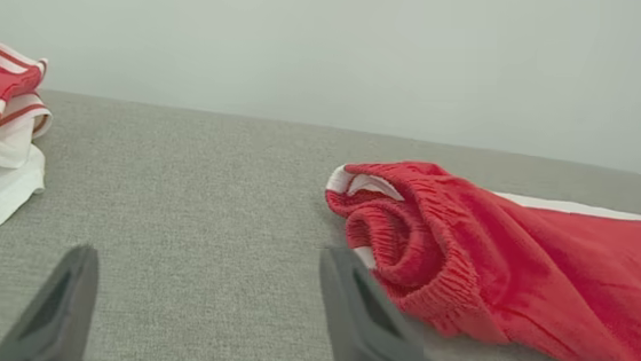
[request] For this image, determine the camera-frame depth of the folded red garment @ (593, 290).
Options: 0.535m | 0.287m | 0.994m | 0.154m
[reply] 0.287m
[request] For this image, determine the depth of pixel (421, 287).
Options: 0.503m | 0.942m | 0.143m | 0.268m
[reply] 0.268m
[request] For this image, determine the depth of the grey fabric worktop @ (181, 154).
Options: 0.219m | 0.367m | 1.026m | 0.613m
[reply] 0.367m
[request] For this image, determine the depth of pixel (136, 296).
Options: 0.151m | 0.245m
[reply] 0.245m
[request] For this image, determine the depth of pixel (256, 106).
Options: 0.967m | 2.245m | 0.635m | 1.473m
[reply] 0.635m
